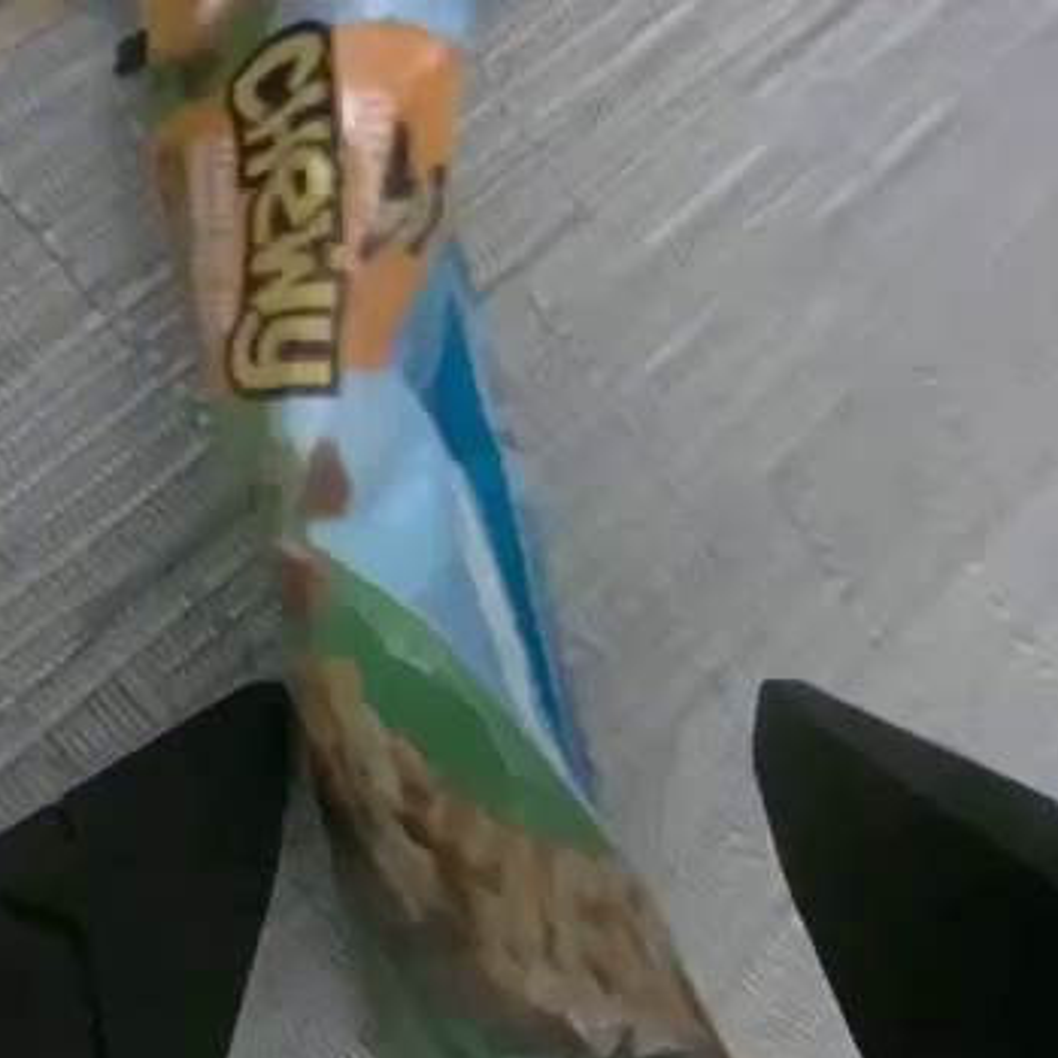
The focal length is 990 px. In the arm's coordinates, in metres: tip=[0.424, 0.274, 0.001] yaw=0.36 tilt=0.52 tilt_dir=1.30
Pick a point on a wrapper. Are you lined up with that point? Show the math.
Wrapper: pixel (525, 983)
Spot straight below the gripper: (501, 711)
Error right in the picture: about -0.009 m (measured parallel to the ground, though from here the point appears right of the landing spot)
Error up in the picture: about -0.021 m
Picture right, in the arm's axes = (cos(yaw), sin(yaw)) = (cos(0.36), sin(0.36)) = (0.936, 0.352)
Picture up, in the arm's axes = (-sin(yaw), cos(yaw)) = (-0.352, 0.936)
Move = error right * picture right + error up * picture up = -0.009 * (0.936, 0.352) + (-0.021) * (-0.352, 0.936) = (-0.001, -0.023) m
Target = tip + move = (0.424, 0.274) + (-0.001, -0.023) = (0.423, 0.251) m
Distance to move = sqrt((-0.001)^2 + (-0.023)^2) = 0.023 m
Lined up (within 0.02 m)? 0.023 >= 0.02, so no
